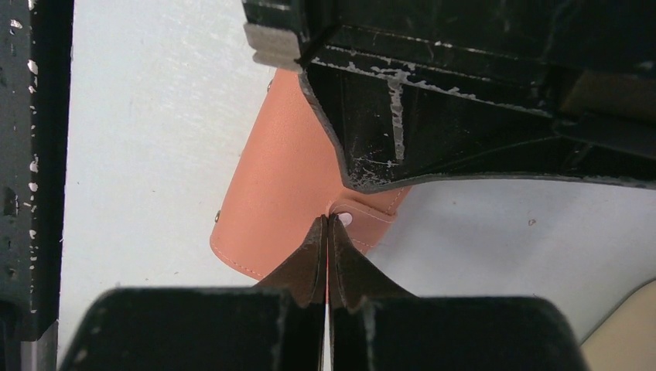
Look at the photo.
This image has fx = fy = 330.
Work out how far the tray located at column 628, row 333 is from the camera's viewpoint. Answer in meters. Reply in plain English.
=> The z-distance from the camera to the tray located at column 628, row 333 is 0.19 m.
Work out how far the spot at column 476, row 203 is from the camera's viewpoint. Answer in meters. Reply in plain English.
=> The z-distance from the camera to the spot at column 476, row 203 is 0.18 m.
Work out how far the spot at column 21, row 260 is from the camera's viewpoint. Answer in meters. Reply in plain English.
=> The z-distance from the camera to the spot at column 21, row 260 is 0.20 m.
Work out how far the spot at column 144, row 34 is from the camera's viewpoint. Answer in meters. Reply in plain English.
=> The z-distance from the camera to the spot at column 144, row 34 is 0.15 m.
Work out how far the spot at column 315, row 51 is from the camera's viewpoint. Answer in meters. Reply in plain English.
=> The z-distance from the camera to the spot at column 315, row 51 is 0.06 m.
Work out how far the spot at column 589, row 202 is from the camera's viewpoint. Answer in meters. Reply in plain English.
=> The z-distance from the camera to the spot at column 589, row 202 is 0.18 m.
